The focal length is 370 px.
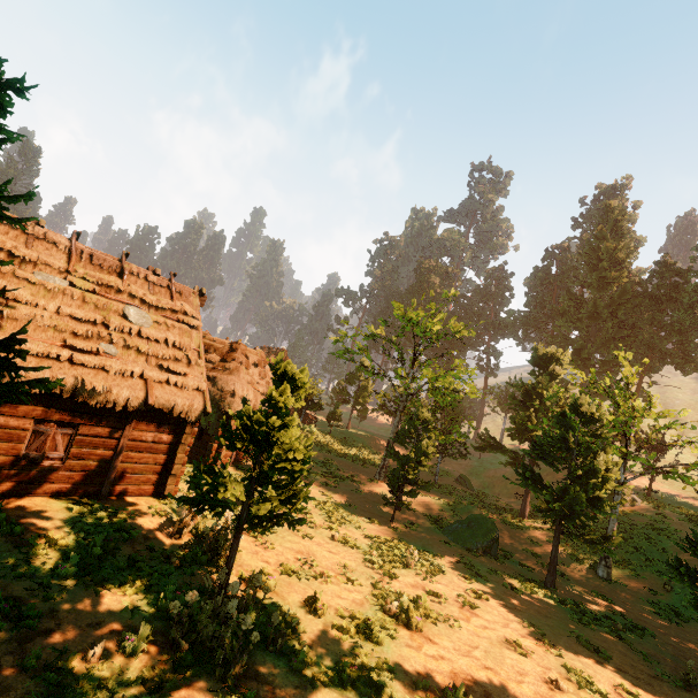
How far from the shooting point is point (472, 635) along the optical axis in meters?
11.1

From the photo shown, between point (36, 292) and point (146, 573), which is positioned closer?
point (146, 573)

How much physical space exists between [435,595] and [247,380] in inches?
512

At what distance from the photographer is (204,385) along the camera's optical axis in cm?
1388

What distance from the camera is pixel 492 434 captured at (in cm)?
6989

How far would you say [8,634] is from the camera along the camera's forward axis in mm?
6481

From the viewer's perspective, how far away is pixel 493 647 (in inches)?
422

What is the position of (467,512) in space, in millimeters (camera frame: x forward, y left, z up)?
(23756, -7526, -10392)

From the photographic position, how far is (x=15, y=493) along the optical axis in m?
10.3

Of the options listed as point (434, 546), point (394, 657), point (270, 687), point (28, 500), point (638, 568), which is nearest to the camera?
point (270, 687)

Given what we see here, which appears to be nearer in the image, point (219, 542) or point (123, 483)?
point (219, 542)

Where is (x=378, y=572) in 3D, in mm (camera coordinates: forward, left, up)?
(13427, -1065, -8034)

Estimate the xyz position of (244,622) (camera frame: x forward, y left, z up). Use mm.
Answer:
(7273, 2056, -5356)

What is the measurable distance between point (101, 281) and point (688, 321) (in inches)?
1818

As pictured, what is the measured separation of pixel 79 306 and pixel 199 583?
943 centimetres

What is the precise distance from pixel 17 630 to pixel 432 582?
12.1 m

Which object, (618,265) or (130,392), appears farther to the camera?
(618,265)

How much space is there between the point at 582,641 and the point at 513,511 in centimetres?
1908

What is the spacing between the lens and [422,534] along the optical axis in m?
19.0

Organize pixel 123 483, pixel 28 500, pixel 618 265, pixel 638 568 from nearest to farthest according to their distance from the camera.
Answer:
pixel 28 500 < pixel 123 483 < pixel 638 568 < pixel 618 265

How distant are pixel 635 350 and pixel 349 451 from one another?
1394 inches

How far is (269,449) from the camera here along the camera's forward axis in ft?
31.1

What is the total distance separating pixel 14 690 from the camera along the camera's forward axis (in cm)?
561
